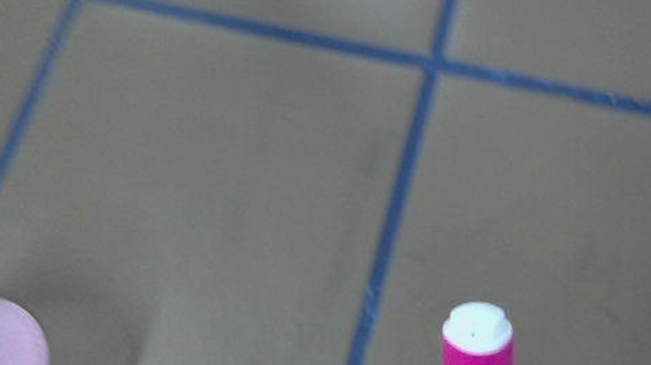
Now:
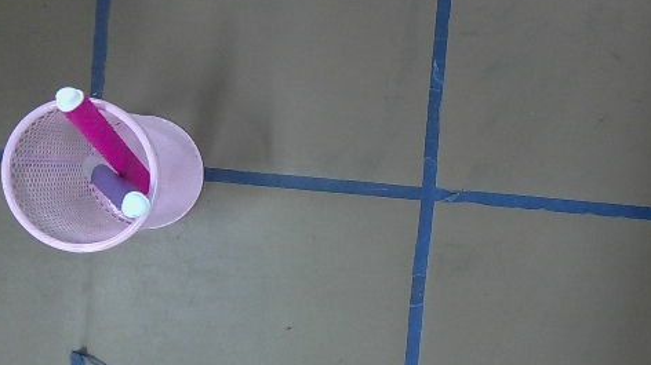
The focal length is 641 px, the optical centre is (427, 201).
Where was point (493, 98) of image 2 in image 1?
[438, 347]
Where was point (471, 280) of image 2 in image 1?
out of view
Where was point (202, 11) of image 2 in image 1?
[108, 191]
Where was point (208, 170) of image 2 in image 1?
out of view
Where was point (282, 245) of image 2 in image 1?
out of view
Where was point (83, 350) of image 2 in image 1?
out of view
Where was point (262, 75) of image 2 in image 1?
[154, 274]
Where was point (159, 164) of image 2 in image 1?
out of view
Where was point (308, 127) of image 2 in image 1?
[192, 349]
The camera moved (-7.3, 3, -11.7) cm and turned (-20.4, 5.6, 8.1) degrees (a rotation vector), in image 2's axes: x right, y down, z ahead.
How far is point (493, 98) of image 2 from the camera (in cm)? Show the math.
Same point in image 1: (438, 347)
Lens distortion: small
Corrected for the turn = (438, 347) rotated by (20.4, -5.6, -8.1) degrees = (379, 118)
Disparity in x = 379 - 493 = -114 px
Pixels from centre = 379 - 427 = -48 px
Depth = (focal length · move right - pixels from centre · move ahead) / disparity = (641 · (-7.3) - (-48) · (-11.7)) / (-114) = (-4679.3 - 561.6) / (-114) = -5240.9 / (-114) = 46.0 cm
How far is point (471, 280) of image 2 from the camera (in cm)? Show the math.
Same point in image 1: out of view, so can't triangulate
Depth ≈ 47.5 cm
